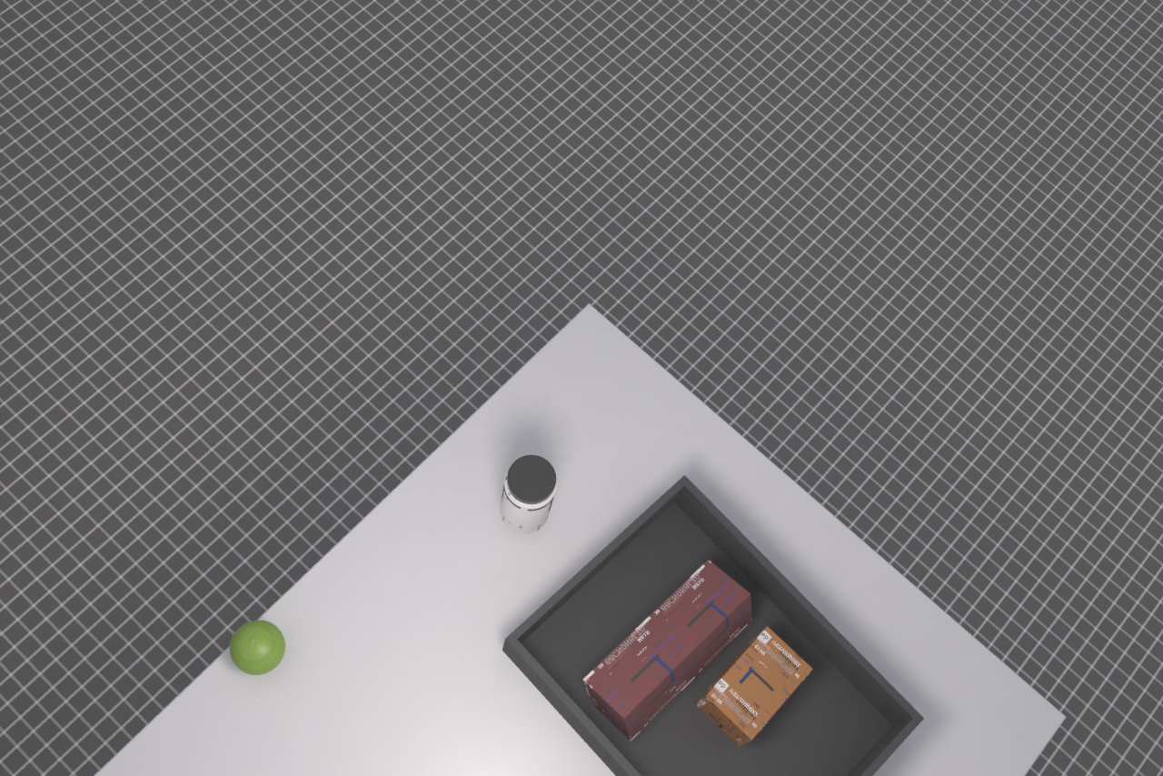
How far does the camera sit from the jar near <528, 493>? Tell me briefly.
It's roughly 1.4 meters from the lens.
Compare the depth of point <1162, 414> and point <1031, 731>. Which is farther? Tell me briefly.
I'd go with point <1162, 414>.
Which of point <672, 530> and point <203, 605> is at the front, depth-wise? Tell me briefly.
point <672, 530>
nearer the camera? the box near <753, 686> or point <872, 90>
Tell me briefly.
Going with the box near <753, 686>.
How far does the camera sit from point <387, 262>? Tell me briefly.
I'd say 2.5 meters.
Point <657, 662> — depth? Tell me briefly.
Close to 1.4 meters.
